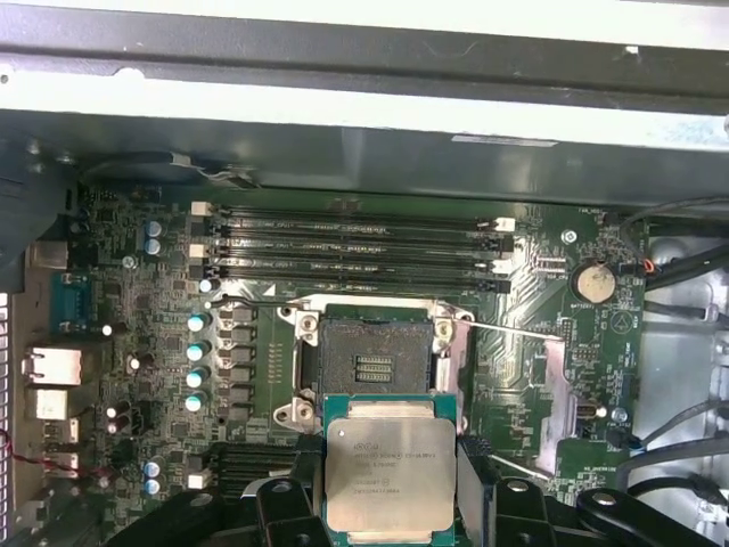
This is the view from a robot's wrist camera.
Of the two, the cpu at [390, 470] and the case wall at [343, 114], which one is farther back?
The more distant is the cpu.

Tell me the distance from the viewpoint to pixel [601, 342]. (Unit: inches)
That's 9.6 in.

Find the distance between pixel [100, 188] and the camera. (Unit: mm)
233 mm or so.

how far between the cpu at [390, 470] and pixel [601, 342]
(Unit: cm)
About 16.0 cm.

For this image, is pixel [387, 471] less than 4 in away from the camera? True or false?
false

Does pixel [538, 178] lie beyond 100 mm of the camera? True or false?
true

